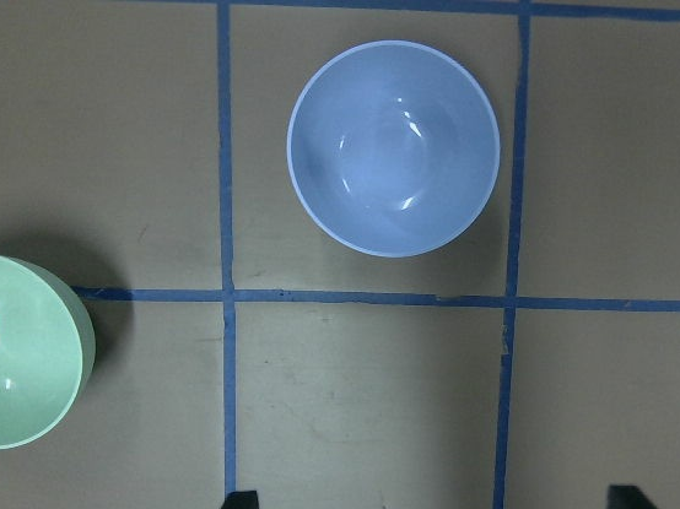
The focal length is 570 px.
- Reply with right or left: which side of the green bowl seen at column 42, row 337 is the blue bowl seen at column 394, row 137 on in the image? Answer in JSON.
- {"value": "right"}
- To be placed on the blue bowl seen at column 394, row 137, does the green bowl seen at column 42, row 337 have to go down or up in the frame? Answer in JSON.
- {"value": "up"}
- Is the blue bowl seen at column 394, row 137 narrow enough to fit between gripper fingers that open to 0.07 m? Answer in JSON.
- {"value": false}
